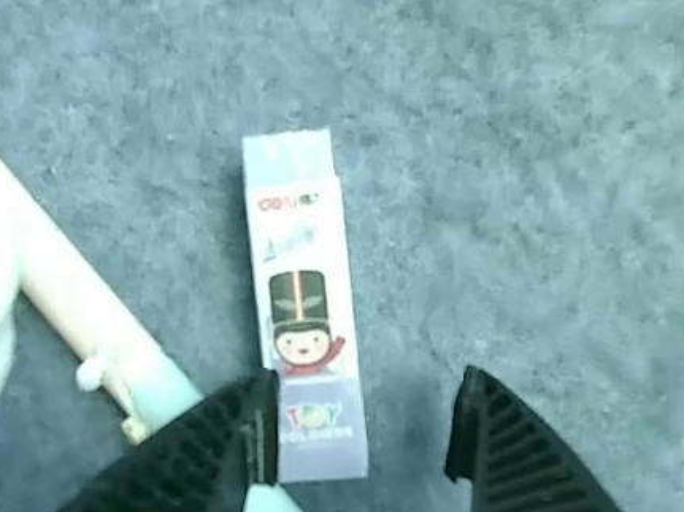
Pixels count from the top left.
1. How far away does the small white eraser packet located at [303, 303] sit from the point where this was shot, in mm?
Close to 134 mm.
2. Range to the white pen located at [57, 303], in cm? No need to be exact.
Close to 14 cm.
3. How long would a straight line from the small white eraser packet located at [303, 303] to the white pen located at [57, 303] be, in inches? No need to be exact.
2 in
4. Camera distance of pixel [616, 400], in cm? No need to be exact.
Looks like 15 cm.
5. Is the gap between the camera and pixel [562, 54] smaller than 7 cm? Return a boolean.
False
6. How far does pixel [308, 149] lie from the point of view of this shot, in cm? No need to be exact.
It's 14 cm away.
